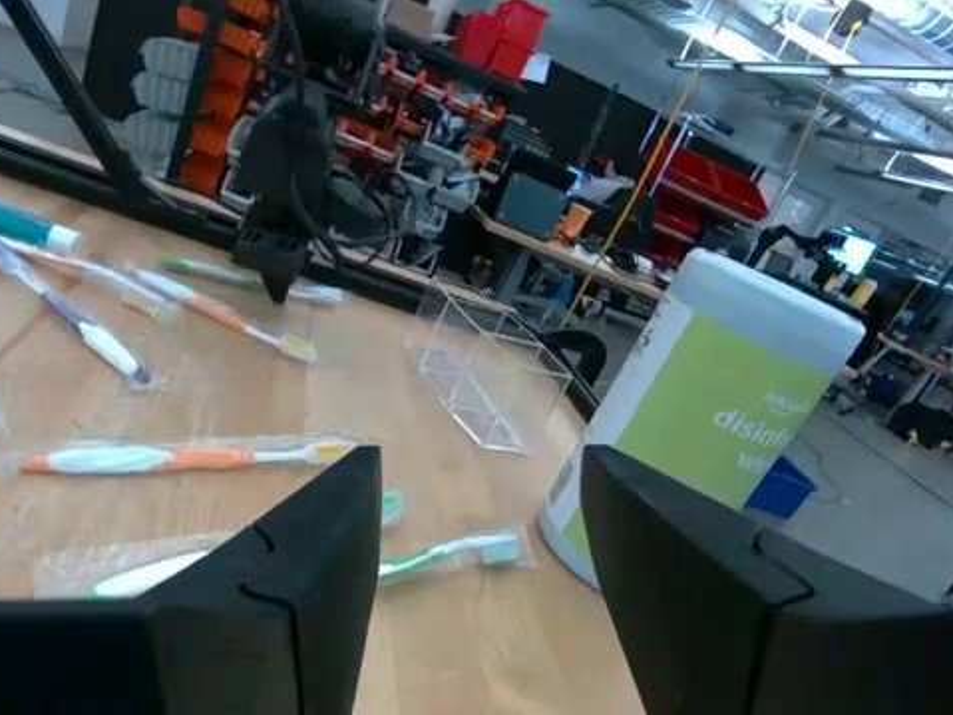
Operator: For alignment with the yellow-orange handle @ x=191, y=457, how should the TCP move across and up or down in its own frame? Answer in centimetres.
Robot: 14.0 cm left / 12.4 cm down
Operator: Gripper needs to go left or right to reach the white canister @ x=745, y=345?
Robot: right
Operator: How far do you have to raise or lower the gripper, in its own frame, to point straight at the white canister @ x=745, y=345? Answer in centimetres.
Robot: 5.7 cm down
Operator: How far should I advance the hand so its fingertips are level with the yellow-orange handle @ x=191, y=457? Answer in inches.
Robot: 8.9 in
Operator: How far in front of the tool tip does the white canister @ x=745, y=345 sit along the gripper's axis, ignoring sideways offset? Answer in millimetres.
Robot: 227 mm
